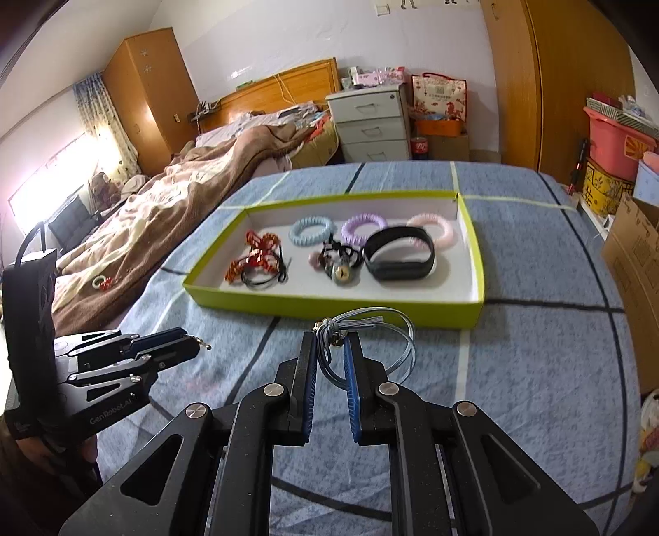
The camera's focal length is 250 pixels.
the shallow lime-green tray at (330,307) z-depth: 7.2 inches.
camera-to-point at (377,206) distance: 10.9 inches.
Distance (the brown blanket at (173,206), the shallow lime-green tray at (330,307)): 33.2 inches.
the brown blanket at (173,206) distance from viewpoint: 29.9 inches.
